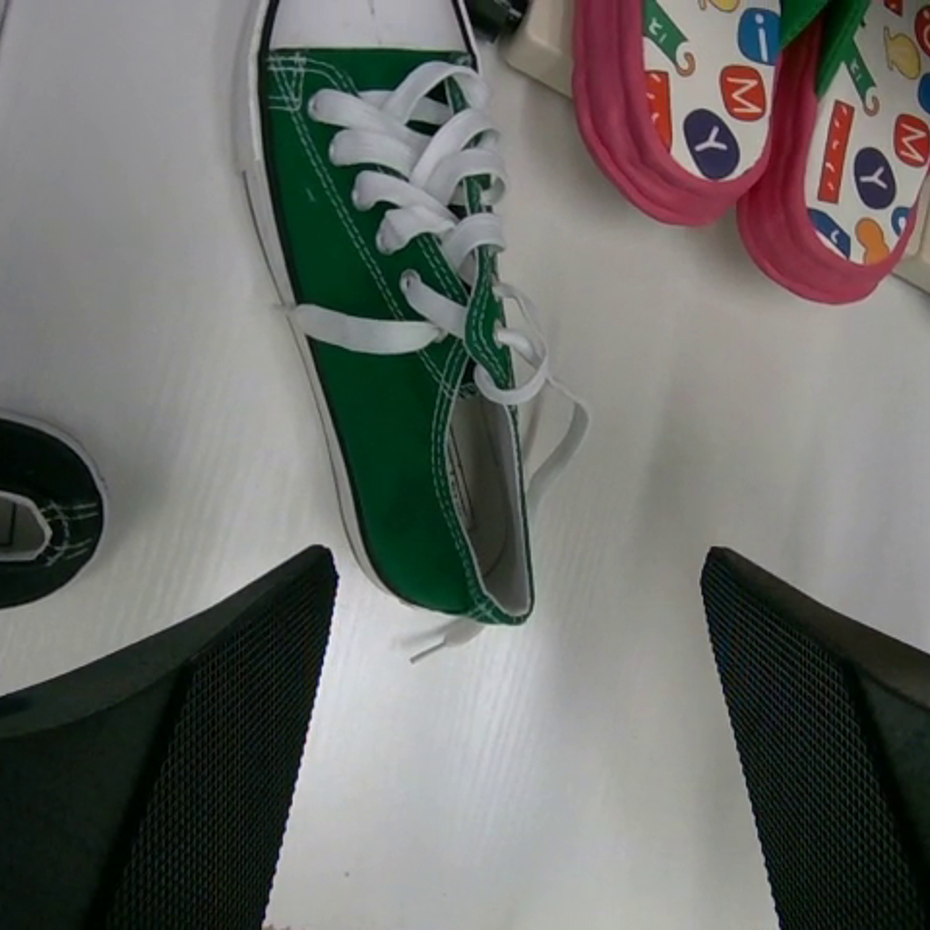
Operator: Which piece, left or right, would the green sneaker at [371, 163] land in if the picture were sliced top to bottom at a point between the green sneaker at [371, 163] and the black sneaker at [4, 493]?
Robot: right
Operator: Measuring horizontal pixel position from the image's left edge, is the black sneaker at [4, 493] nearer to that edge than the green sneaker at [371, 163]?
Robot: yes
